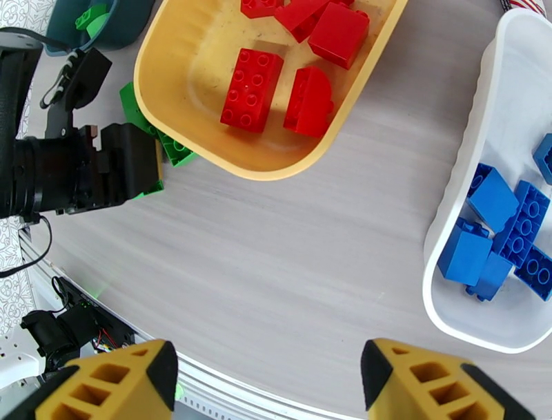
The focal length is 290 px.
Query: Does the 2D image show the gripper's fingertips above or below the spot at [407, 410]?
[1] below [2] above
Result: 2
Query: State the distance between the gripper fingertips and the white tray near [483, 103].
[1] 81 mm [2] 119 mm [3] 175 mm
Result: 3
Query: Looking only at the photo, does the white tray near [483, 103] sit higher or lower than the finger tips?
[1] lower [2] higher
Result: 2
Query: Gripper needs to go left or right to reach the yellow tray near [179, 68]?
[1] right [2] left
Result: 2
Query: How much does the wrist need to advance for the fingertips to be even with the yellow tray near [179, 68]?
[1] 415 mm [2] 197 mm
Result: 2
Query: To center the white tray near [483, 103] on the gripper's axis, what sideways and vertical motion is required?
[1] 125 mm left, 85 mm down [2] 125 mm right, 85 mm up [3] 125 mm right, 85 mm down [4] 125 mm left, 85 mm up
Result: 2
